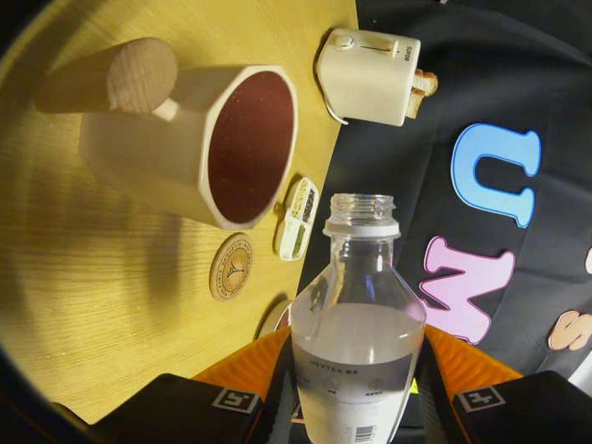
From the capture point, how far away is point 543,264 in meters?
0.595

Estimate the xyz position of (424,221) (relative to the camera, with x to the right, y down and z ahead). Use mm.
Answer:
(345, 0, 690)

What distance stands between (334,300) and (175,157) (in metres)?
0.087

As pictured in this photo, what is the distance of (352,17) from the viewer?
46.8 cm

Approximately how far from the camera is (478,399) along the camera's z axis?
5.4cm

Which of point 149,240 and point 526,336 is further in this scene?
point 526,336

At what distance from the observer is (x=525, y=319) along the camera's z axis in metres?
0.610

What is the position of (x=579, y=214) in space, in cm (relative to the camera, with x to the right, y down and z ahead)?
(92.6, -1.5, 55.0)

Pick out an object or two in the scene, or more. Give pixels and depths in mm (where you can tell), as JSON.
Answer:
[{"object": "round wooden coaster", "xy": [231, 266], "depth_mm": 304}, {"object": "white cup", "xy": [198, 142], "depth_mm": 86}, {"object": "cream toaster", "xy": [371, 74], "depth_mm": 352}, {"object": "wooden table", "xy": [92, 303]}, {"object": "wooden handle", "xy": [110, 79]}, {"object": "clear bottle", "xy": [356, 335]}]

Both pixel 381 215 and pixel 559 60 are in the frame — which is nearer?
pixel 381 215

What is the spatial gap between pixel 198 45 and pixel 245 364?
24.0 centimetres

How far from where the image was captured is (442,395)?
67 millimetres

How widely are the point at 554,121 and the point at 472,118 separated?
34.9 cm

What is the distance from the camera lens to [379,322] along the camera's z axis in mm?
97

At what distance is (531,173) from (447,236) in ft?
1.221

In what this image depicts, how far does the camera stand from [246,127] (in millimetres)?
143

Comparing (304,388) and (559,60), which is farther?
(559,60)

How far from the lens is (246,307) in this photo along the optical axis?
35.9cm
